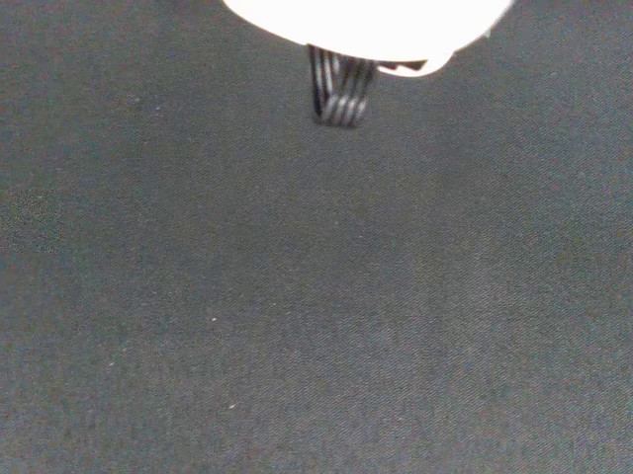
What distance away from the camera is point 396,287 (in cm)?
21.3

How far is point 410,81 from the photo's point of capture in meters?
0.216

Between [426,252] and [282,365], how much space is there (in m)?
0.065

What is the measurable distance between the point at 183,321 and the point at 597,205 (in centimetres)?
15.1

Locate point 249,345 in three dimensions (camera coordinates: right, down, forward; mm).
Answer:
(-24, 38, 211)

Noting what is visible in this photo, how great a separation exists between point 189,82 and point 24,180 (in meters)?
0.067

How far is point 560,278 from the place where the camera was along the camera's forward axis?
0.214 m

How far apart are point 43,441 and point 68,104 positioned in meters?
0.117

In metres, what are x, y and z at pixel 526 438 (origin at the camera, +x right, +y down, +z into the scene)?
(0.072, 0.070, 0.211)

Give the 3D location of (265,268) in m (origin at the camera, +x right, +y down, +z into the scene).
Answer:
(-0.019, 0.011, 0.212)

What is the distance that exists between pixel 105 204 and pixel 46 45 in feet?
0.196

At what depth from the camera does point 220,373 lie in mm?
210

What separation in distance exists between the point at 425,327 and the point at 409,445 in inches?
1.62

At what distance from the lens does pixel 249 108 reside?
8.44 inches

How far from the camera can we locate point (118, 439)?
208 millimetres

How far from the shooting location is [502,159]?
21.5 centimetres

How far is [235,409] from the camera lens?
0.210 metres

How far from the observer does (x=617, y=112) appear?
0.217 metres
